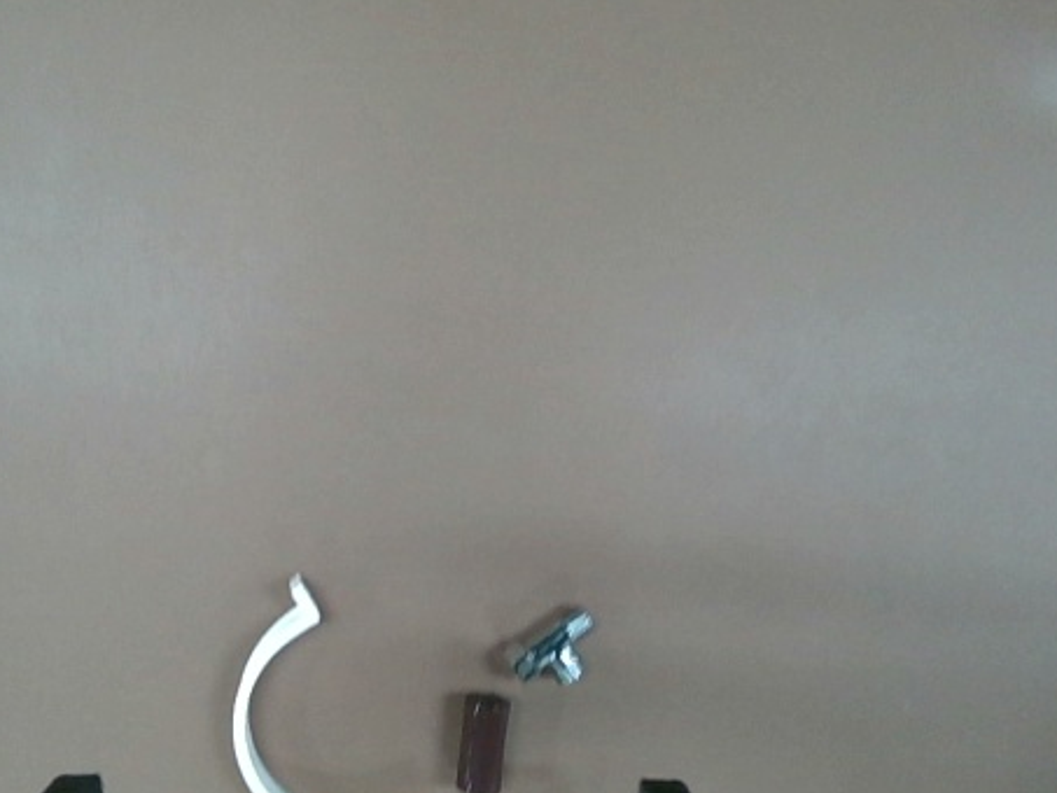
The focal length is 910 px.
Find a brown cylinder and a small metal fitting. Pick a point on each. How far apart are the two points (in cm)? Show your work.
Brown cylinder: pixel (484, 712), depth ≈ 57.2 cm
Small metal fitting: pixel (547, 647), depth ≈ 57.7 cm
Difference across the image ≈ 5.7 cm
Depth difference = 57.7 - 57.2 = 0.5 cm
Straight-line distance = sqrt(difference across the image^2 + depth difference^2) = sqrt(5.7^2 + 0.5^2) = 5.7 cm
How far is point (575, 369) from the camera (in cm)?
58.2
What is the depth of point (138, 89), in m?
0.536
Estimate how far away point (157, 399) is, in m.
0.554
